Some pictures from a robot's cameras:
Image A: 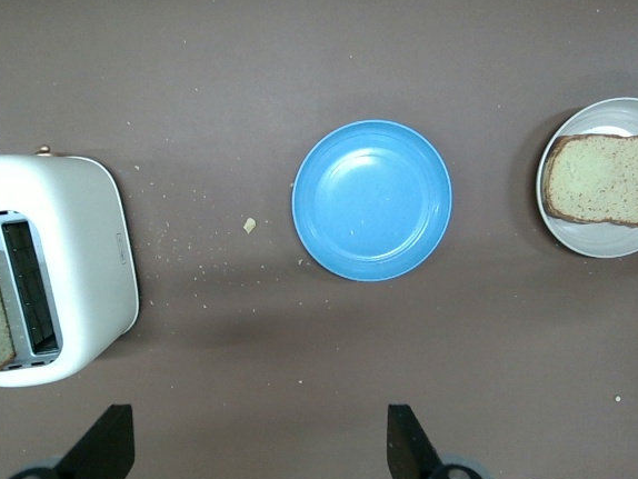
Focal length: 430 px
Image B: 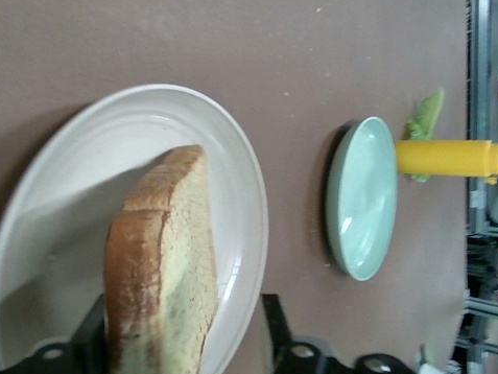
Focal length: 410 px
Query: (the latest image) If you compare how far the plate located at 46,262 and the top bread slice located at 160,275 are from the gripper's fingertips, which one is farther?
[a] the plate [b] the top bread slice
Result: a
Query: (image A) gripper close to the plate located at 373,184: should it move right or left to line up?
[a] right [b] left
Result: a
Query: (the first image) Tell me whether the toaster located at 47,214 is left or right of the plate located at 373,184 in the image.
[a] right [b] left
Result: b
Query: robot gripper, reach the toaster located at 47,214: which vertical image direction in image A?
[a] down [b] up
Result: b
